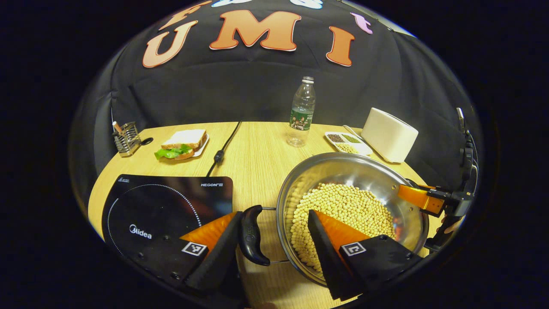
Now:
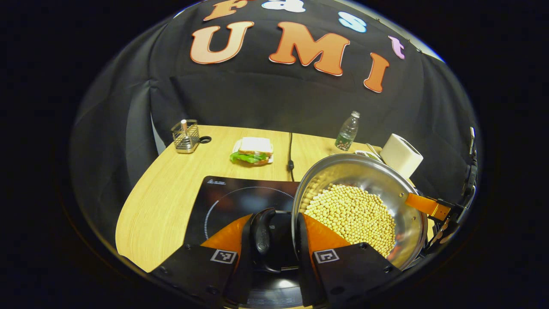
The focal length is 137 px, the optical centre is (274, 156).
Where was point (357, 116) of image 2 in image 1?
[310, 81]
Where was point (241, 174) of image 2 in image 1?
[162, 172]
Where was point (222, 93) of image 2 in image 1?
[169, 91]
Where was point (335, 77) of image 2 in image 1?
[289, 53]
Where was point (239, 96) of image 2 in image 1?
[184, 92]
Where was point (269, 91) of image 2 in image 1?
[212, 80]
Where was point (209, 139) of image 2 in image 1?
[151, 140]
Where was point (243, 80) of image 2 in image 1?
[187, 74]
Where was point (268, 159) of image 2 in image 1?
[193, 152]
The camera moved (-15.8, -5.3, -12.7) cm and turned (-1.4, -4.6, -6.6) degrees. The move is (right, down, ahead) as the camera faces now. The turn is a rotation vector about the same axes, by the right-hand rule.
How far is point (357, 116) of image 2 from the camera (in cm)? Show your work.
In image 1: (310, 81)
Lens distortion: too large to triangulate
Depth by eye ≈ 42.4 cm
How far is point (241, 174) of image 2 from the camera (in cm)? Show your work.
In image 1: (162, 172)
Lens distortion: too large to triangulate
Depth by eye ≈ 40.2 cm
